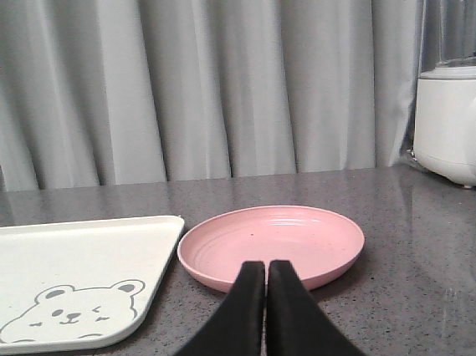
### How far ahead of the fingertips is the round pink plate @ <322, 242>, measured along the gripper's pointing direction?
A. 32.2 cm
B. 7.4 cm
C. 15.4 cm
A

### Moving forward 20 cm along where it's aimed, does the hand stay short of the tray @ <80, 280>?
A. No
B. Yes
B

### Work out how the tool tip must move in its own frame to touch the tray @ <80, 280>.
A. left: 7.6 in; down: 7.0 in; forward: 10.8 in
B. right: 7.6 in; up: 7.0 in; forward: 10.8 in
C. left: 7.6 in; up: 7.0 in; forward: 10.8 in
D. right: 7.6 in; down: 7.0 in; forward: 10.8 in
A

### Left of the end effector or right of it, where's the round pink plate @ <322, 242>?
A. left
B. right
B

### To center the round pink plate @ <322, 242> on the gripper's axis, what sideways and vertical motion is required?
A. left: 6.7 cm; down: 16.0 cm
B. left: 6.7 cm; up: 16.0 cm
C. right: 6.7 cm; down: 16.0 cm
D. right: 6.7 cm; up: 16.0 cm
C

